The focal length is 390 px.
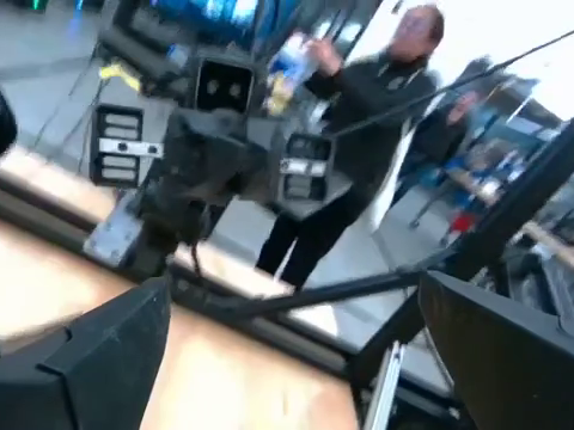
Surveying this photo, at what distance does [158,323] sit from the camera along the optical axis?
93 mm

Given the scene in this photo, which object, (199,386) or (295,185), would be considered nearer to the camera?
(295,185)

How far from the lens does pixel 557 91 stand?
10.103ft

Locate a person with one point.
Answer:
[380,114]

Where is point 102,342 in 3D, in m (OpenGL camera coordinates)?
(-0.033, -0.023, -0.067)

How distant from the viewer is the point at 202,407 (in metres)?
0.412

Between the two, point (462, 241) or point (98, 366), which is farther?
point (462, 241)

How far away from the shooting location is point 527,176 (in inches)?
19.31

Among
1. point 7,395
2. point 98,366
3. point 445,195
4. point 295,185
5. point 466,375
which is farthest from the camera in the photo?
point 445,195

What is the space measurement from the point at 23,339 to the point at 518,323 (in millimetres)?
423

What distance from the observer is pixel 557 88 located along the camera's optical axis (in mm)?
3076

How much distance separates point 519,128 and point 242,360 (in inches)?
133.44

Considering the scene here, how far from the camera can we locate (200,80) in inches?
11.41

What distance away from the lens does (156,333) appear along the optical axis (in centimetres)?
9.1

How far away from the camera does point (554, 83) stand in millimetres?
3062

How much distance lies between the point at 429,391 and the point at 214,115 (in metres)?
0.591

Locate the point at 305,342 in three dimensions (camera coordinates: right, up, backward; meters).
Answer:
(0.027, -0.192, -0.587)

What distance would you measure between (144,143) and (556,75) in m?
3.630
